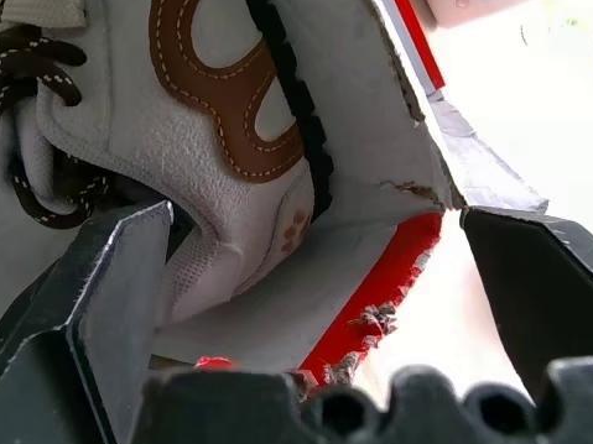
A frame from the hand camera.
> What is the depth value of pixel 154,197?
The camera is separated from pixel 154,197 by 0.104 metres.
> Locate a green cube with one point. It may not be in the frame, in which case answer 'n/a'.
n/a
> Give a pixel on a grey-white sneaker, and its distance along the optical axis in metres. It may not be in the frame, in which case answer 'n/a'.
181,98, 0.111 metres
